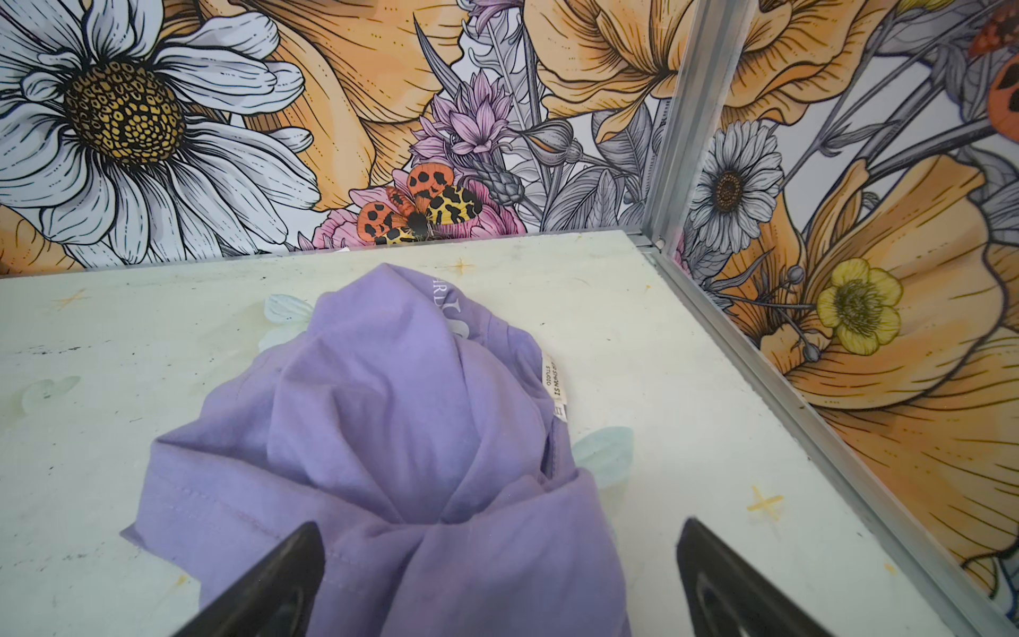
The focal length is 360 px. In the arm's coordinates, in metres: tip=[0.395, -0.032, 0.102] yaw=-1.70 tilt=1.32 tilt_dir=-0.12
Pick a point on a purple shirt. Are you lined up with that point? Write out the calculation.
Purple shirt: at (407, 420)
Going straight down, the gripper lands at: (499, 635)
Error right in the picture ≈ -0.047 m
Error up in the picture ≈ 0.075 m
Picture right, in the arm's axes = (cos(yaw), sin(yaw)) = (cos(-1.70), sin(-1.70)) = (-0.129, -0.992)
Picture up, in the arm's axes = (-sin(yaw), cos(yaw)) = (0.992, -0.129)
Move = error right · picture right + error up · picture up = -0.047 · (-0.129, -0.992) + 0.075 · (0.992, -0.129) = (0.080, 0.037) m
New position = tip + move = (0.395, -0.032) + (0.080, 0.037) = (0.475, 0.005) m
Distance to move = √(0.080² + 0.037²) = 0.088 m
Lined up (within 0.02 m)? 0.088 ≥ 0.02, so no
